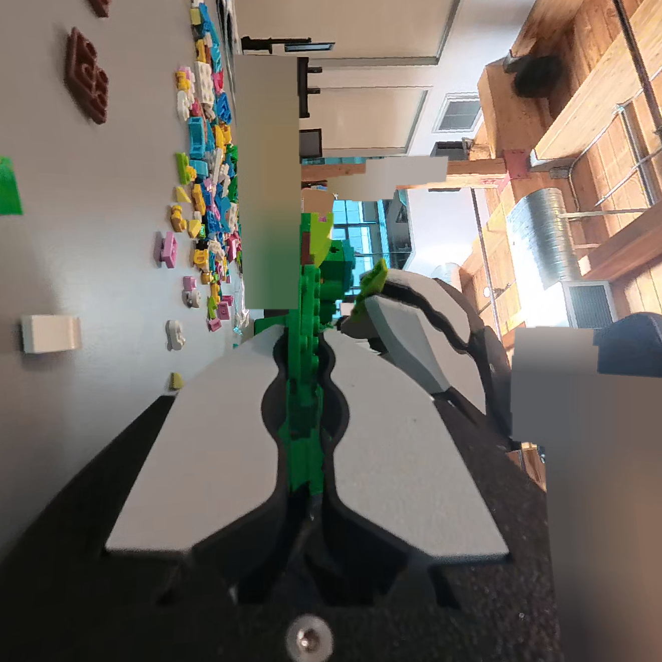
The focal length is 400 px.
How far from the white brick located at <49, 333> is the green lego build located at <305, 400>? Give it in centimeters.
6.7 centimeters
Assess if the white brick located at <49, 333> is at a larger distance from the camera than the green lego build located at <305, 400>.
No
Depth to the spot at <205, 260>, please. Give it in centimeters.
25.2 centimeters
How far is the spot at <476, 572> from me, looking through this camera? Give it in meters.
0.060 meters
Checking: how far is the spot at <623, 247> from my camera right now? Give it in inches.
118.6 inches
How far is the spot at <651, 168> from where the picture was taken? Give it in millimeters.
3267 millimeters
